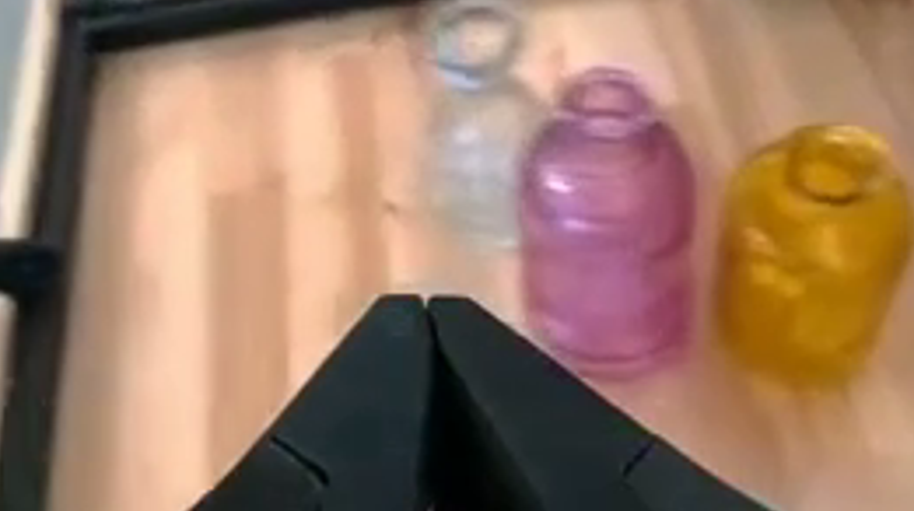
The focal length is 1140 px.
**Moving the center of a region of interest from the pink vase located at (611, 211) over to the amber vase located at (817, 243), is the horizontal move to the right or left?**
right

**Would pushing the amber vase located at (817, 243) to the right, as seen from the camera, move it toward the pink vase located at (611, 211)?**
no

